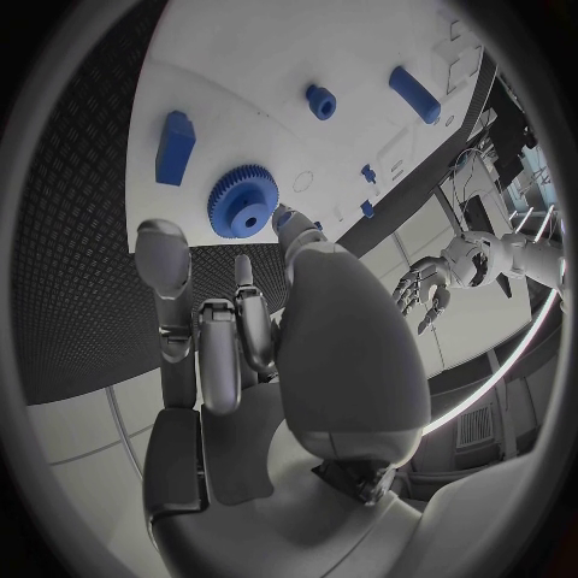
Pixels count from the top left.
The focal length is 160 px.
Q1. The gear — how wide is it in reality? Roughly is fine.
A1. 59 mm.

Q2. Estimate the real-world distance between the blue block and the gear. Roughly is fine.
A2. 64 mm.

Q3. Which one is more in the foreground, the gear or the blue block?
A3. The blue block.

